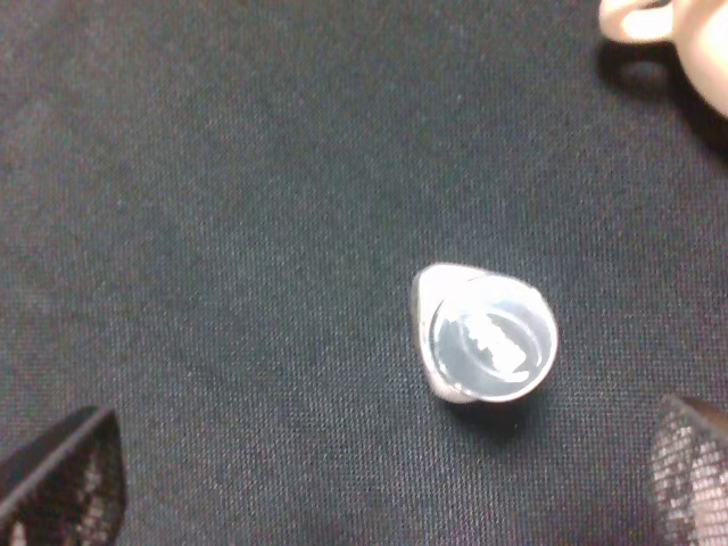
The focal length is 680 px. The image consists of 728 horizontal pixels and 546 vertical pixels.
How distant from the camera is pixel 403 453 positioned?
0.814 feet

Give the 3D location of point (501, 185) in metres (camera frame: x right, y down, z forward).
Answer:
(0.051, -0.033, 0.249)

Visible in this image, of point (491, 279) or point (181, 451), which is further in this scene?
point (181, 451)

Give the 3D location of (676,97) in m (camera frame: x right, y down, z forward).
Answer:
(0.114, -0.065, 0.250)

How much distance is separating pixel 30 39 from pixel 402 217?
0.488 ft

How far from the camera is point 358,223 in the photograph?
249 mm

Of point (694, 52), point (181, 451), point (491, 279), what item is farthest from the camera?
point (181, 451)

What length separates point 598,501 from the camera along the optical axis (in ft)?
0.817

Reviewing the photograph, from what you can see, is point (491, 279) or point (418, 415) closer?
point (491, 279)

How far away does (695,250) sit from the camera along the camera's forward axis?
0.251 metres

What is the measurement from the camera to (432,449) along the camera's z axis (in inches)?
9.79

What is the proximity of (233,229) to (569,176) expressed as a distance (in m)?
0.123

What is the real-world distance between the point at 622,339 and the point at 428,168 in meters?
0.094

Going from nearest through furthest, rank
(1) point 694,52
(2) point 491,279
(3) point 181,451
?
(2) point 491,279
(1) point 694,52
(3) point 181,451

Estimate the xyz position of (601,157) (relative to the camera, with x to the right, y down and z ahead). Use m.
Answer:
(0.087, -0.044, 0.250)

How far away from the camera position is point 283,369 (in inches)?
9.78

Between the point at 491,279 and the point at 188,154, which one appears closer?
the point at 491,279

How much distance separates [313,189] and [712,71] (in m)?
0.137

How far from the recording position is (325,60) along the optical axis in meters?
0.250

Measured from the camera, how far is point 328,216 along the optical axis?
9.80 inches

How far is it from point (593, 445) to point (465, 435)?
4.6cm

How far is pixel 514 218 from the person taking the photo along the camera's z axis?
24.9 centimetres

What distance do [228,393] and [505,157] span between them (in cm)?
13.2
